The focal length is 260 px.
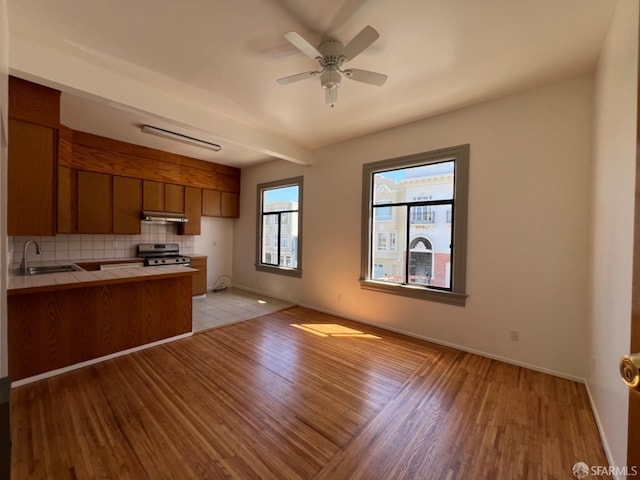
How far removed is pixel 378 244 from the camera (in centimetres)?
393

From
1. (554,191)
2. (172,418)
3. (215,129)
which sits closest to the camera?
(172,418)

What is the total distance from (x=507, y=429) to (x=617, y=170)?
1888 millimetres

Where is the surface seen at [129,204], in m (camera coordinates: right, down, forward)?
(-3.30, -0.62, 4.55)

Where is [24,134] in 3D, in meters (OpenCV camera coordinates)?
(-2.65, -0.95, 2.36)

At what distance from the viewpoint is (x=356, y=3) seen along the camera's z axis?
1.75 metres

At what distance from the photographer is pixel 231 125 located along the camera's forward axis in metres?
3.48

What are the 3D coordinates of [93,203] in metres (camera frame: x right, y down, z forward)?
(-3.61, -0.58, 4.19)

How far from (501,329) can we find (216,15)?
3.86 m

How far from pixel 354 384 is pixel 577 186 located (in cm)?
279

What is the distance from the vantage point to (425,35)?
6.58 ft

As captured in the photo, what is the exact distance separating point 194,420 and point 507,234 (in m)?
3.36

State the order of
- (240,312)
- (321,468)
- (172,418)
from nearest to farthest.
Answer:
1. (321,468)
2. (172,418)
3. (240,312)

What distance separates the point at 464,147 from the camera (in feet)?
10.1

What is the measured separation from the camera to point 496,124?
9.39 feet

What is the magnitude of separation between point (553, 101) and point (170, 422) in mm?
4339

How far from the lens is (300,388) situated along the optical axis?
235 centimetres

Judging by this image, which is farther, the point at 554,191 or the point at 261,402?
the point at 554,191

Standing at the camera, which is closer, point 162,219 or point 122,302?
point 122,302

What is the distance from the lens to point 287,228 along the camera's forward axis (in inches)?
212

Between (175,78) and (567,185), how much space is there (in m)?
3.95

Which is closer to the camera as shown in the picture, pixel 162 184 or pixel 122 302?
pixel 122 302

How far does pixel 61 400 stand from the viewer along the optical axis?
2.10m
